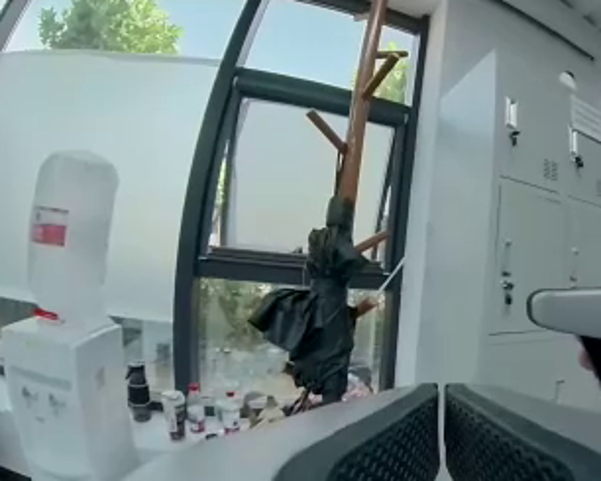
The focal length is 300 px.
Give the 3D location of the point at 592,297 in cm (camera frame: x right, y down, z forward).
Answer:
(15.8, 3.5, 10.9)

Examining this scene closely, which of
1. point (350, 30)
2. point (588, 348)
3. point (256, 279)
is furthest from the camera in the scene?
point (350, 30)

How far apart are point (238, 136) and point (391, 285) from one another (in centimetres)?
101.1

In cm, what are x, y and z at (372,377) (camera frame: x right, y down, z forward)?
(30.4, 66.6, 134.1)

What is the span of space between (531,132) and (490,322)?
1.974 ft

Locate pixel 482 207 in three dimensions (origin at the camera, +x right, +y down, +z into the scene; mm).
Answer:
(486, -96, 702)

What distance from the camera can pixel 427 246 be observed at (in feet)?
3.465

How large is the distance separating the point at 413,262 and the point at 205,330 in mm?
995

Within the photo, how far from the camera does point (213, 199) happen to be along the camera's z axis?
1347mm

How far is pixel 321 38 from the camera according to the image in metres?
1.472

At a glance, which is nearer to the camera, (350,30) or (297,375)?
(297,375)

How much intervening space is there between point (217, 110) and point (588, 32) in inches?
89.47

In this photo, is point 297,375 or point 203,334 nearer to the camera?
point 297,375

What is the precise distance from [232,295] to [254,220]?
13.89 inches

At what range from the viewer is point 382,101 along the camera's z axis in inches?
54.40

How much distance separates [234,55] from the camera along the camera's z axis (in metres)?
1.331

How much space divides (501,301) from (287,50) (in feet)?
5.074

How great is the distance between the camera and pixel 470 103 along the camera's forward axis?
2.716ft

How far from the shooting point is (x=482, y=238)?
27.06 inches

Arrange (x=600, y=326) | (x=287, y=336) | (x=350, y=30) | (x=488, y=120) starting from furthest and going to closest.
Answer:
(x=350, y=30) → (x=488, y=120) → (x=287, y=336) → (x=600, y=326)

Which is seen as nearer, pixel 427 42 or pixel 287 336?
pixel 287 336

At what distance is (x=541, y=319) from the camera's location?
139 mm

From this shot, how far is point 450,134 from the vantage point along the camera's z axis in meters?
0.959
